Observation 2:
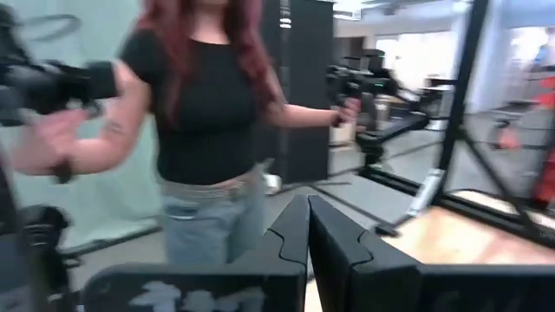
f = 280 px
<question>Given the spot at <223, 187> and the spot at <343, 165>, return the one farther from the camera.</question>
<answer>The spot at <343, 165></answer>
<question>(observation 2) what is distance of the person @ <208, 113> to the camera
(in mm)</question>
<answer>643 millimeters</answer>
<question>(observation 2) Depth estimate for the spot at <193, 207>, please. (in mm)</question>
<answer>694 millimeters</answer>
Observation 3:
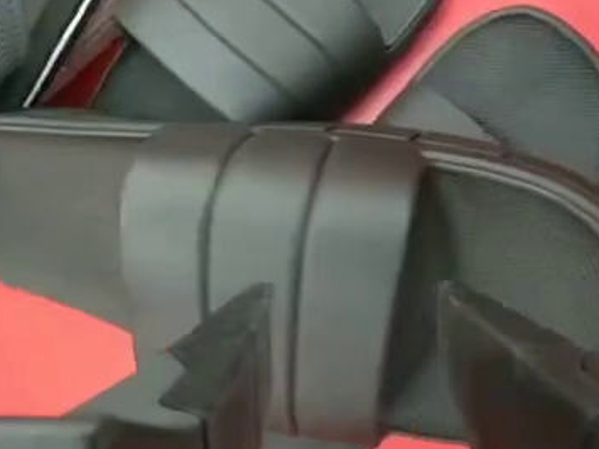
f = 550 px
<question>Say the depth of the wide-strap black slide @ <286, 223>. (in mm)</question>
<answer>132 millimeters</answer>
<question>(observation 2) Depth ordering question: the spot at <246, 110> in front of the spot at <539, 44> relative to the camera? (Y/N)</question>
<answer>Y</answer>
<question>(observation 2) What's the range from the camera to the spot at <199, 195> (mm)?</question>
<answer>690 millimeters</answer>
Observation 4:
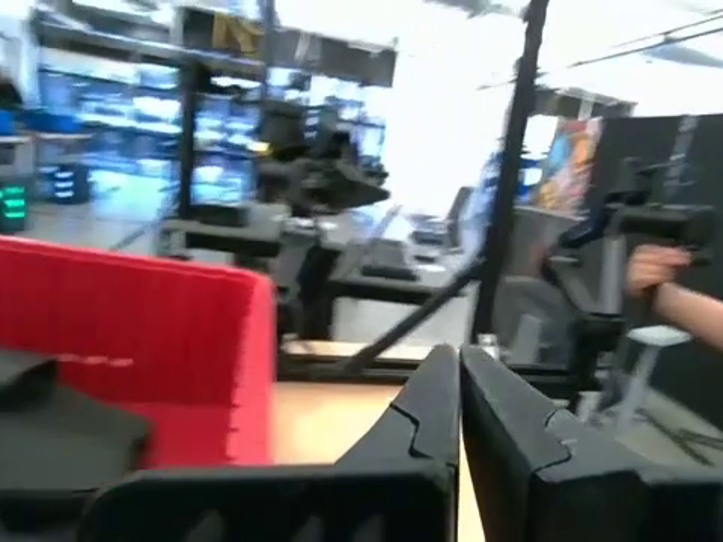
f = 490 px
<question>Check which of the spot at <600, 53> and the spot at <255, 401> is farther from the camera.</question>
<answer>The spot at <600, 53></answer>
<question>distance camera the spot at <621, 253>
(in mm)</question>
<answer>920 millimeters</answer>
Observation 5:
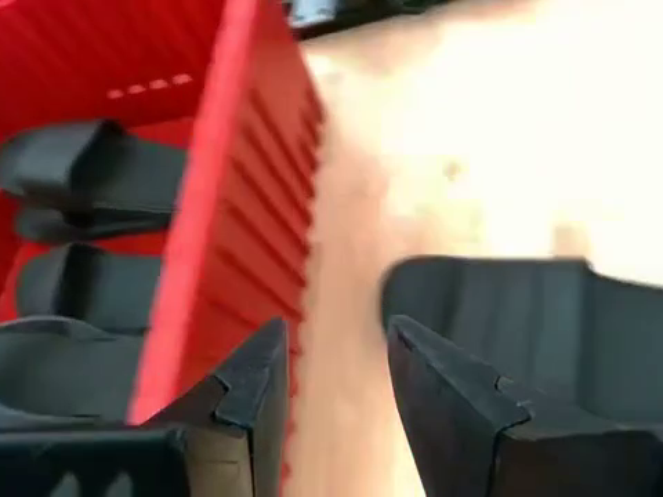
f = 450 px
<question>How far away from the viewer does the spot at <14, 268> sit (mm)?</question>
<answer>527 millimeters</answer>
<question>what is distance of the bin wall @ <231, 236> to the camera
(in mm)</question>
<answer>270 millimeters</answer>
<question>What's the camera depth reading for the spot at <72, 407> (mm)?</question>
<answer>347 millimeters</answer>
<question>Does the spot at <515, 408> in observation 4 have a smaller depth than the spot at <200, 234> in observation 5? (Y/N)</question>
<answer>Y</answer>
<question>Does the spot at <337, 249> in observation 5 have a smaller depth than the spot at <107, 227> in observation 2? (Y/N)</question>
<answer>Y</answer>
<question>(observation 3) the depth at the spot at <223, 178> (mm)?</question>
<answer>137 millimeters</answer>
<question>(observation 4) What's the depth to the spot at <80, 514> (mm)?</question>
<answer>432 millimeters</answer>
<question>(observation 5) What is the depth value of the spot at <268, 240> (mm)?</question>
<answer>324 millimeters</answer>
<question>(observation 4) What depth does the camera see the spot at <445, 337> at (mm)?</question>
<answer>1098 millimeters</answer>
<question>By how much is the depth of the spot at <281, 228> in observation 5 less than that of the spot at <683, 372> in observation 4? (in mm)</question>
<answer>2554 millimeters</answer>
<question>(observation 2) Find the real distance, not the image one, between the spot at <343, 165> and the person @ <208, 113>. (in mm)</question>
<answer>3070 millimeters</answer>
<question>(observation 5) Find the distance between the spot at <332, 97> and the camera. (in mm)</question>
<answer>502 millimeters</answer>
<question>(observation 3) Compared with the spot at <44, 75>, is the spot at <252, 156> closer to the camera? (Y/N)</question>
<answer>Y</answer>
